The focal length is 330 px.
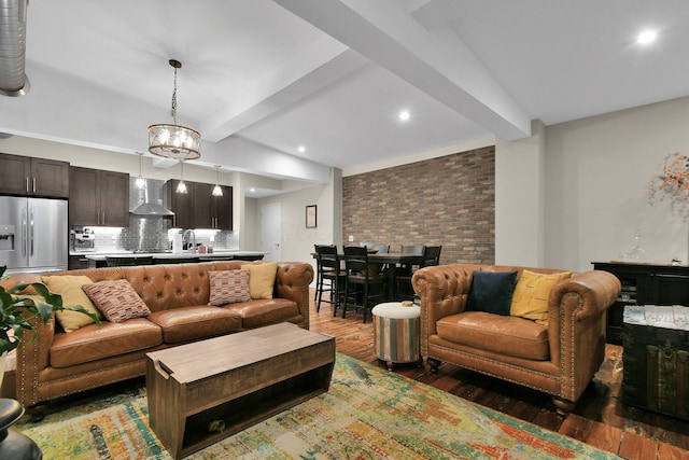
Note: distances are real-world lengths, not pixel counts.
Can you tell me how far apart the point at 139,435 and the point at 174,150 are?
2.82m

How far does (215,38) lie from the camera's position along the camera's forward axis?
321 centimetres

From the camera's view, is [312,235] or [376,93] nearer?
[376,93]

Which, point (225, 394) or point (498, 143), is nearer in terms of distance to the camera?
point (225, 394)

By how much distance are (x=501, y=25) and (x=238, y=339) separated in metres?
3.21

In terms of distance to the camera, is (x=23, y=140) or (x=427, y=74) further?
(x=23, y=140)

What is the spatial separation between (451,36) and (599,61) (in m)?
1.41

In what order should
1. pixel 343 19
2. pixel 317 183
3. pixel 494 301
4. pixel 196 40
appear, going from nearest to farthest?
pixel 343 19, pixel 494 301, pixel 196 40, pixel 317 183

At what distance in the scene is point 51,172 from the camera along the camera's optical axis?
510 centimetres

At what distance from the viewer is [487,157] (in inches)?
201

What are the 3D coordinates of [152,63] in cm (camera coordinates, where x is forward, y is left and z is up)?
(371, 214, 186)

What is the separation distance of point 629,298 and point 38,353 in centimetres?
501

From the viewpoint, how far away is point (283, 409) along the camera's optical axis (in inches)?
82.8

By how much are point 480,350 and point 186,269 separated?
2.72m

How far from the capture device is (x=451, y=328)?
2531mm

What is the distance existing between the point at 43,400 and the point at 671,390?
12.5 ft

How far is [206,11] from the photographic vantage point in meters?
2.84

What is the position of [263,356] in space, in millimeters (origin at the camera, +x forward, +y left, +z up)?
(1949, 477, -739)

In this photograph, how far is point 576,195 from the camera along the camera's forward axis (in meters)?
4.19

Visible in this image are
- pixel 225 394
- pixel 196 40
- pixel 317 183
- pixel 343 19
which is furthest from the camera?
pixel 317 183

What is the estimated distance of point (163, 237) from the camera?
22.5ft

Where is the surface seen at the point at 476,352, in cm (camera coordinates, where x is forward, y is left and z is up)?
(242, -96, -89)

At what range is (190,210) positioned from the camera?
6770 mm
